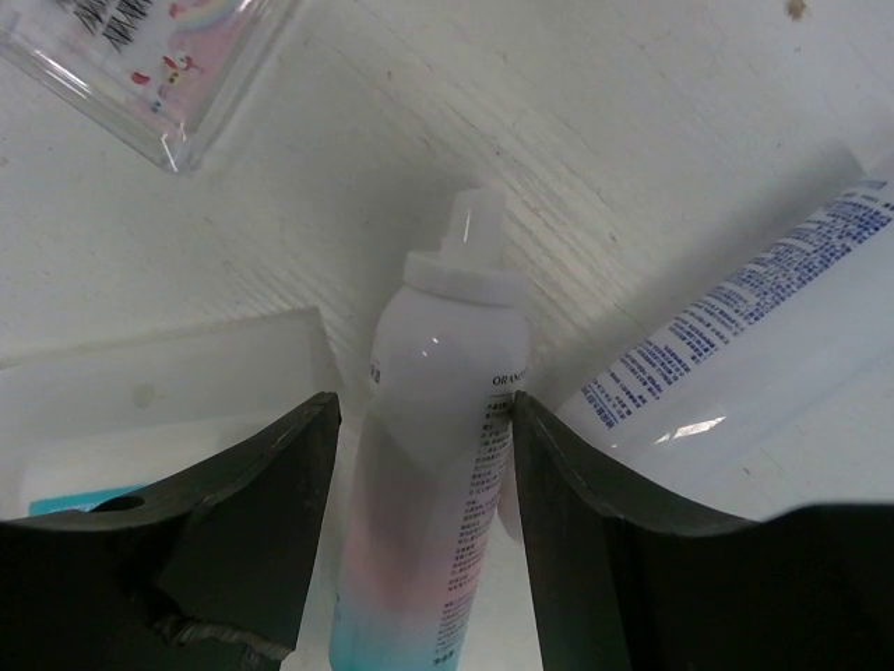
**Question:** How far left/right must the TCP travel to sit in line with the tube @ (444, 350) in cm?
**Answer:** Right by 0.6cm

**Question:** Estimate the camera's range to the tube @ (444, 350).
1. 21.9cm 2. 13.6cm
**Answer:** 2

